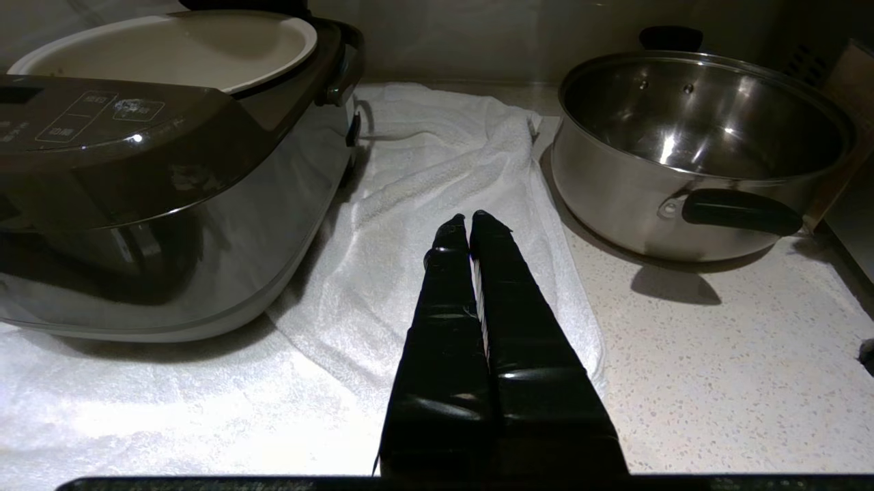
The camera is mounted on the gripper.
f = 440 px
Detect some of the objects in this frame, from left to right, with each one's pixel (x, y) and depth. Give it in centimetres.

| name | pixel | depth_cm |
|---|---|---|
| silver rice cooker | [163, 178] | 23.2 |
| white towel | [304, 388] | 32.5 |
| stainless steel pot | [669, 155] | 49.9 |

